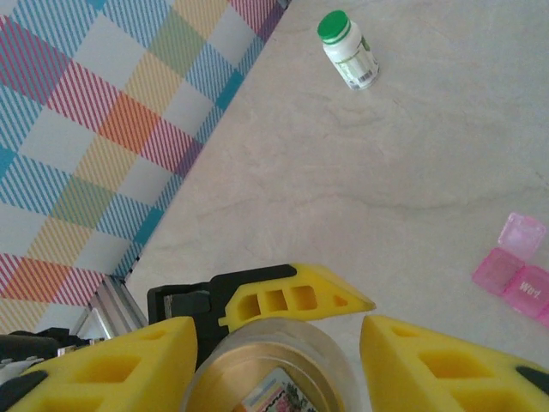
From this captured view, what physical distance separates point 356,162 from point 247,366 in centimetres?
40.1

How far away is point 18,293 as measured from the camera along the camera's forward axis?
24.46 inches

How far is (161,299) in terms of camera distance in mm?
161

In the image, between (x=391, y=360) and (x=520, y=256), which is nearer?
(x=391, y=360)

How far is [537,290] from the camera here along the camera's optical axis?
279 millimetres

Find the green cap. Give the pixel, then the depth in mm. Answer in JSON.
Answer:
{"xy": [333, 26], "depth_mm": 411}

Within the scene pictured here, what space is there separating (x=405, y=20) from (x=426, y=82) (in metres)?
0.124

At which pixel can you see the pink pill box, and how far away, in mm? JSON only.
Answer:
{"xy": [519, 275], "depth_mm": 288}

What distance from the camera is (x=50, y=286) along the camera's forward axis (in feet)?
2.144

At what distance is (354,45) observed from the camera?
0.423 meters

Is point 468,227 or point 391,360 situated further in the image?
point 468,227

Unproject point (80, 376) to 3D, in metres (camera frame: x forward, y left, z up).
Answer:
(0.065, 0.037, -0.033)

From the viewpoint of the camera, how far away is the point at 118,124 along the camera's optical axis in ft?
2.028

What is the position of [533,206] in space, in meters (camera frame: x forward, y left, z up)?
(0.319, -0.251, 0.001)

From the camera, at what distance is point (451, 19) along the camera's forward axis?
0.439 metres

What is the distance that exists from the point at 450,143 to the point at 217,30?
1.656 feet

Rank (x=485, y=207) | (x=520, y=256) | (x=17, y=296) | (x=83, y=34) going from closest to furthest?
(x=520, y=256), (x=485, y=207), (x=83, y=34), (x=17, y=296)

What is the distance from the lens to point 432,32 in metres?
0.450

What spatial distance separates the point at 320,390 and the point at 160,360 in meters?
0.037
